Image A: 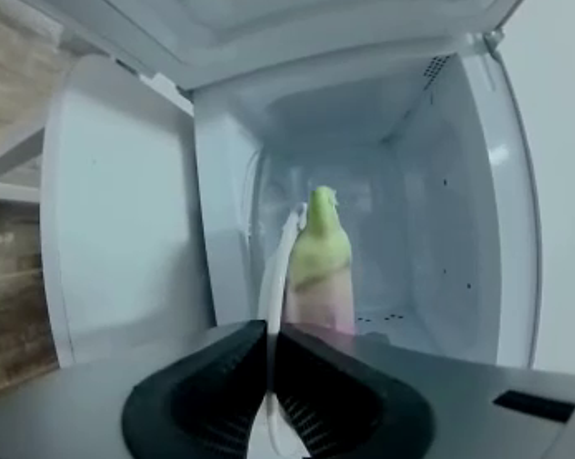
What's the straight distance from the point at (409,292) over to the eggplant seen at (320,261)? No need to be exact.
around 347 millimeters

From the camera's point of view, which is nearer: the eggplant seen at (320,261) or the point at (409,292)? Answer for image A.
the eggplant seen at (320,261)

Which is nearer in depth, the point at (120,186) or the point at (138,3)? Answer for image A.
the point at (138,3)

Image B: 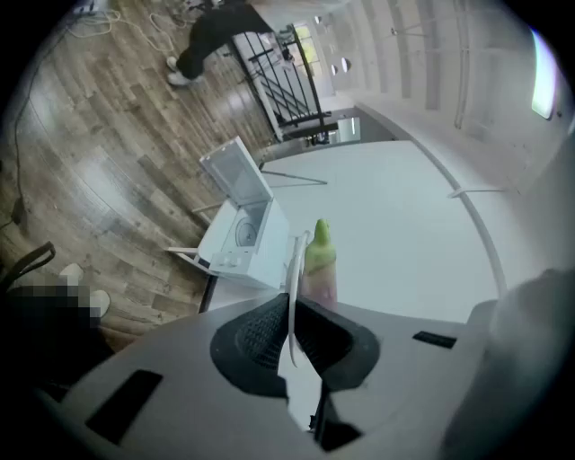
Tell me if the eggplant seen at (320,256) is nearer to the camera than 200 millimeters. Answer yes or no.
yes

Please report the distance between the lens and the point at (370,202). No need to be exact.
around 915 millimeters

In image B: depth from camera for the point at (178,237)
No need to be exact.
around 786 millimeters

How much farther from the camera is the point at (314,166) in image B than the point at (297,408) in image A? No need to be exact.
1308 millimeters

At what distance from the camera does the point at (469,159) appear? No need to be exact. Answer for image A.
around 168 millimeters

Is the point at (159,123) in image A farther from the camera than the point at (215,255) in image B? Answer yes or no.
no

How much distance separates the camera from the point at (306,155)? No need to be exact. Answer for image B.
around 1622 millimeters

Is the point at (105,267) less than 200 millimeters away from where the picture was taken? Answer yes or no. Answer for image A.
yes

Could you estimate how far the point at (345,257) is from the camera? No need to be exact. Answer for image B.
around 759 millimeters

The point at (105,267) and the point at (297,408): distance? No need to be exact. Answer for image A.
around 107 millimeters

